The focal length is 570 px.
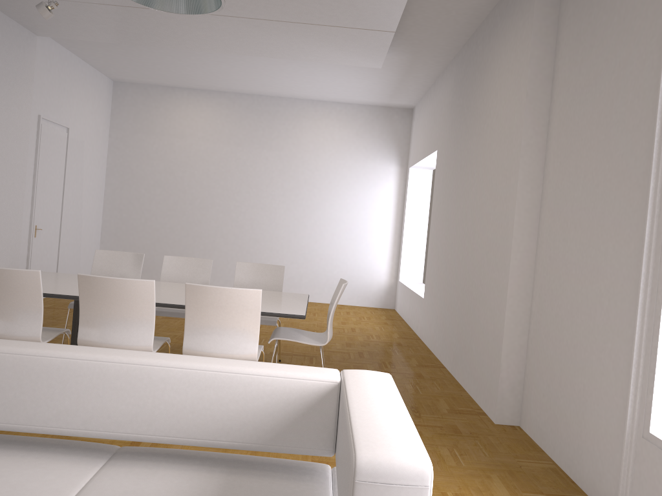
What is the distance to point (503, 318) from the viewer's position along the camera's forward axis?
4269mm

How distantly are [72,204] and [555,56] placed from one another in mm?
7168

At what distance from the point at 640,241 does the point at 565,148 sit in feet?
3.89

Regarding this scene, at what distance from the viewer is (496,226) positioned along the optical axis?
4642mm

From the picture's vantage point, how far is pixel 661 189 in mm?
2720

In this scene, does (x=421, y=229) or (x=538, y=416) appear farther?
(x=421, y=229)

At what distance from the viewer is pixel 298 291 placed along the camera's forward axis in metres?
9.98

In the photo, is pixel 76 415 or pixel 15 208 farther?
pixel 15 208

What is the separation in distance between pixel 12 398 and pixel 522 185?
3506mm

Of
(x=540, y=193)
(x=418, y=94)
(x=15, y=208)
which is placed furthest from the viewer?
(x=418, y=94)

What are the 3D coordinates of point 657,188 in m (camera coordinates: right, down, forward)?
(1.55, -0.23, 2.72)

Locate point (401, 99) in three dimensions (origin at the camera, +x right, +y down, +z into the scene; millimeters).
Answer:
(1142, -2219, 9328)

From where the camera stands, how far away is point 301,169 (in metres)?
9.94

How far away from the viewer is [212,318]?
141 inches

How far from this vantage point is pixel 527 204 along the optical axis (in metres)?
4.21

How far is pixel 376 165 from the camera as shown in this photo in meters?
9.96

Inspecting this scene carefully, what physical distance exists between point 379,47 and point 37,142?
4.58 metres

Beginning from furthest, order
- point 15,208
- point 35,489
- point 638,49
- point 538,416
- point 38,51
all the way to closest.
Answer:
point 38,51 > point 15,208 > point 538,416 > point 638,49 > point 35,489

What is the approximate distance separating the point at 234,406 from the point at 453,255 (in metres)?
4.45

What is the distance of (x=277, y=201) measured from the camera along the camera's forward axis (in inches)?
391

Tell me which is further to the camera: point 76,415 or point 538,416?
point 538,416

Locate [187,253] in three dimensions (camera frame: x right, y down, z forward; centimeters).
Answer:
(-248, 30, 992)

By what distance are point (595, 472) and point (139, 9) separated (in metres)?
5.49
